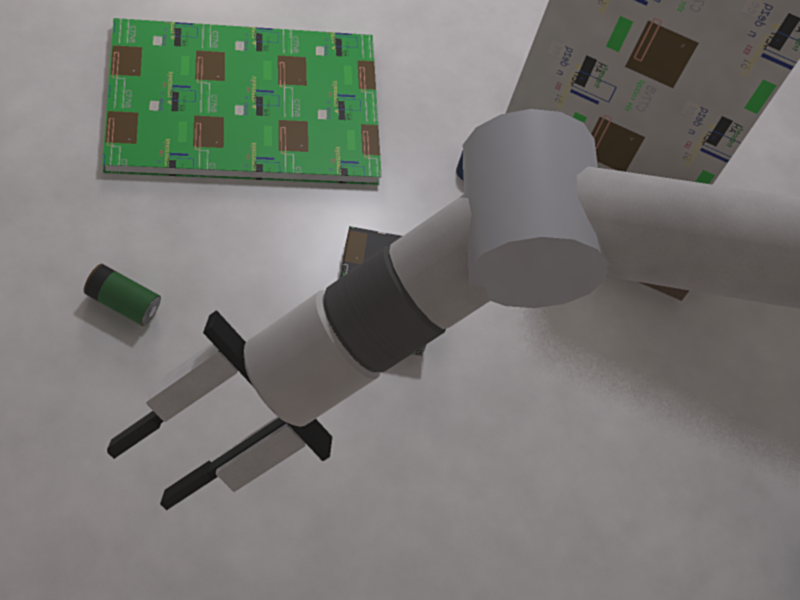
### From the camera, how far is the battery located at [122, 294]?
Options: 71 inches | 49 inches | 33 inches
33 inches

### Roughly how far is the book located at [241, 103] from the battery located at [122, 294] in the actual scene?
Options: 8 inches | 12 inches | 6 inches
8 inches

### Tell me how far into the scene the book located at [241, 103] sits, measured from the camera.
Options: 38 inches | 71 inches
38 inches

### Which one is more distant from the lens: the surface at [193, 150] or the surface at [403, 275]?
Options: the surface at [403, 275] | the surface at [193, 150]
the surface at [193, 150]

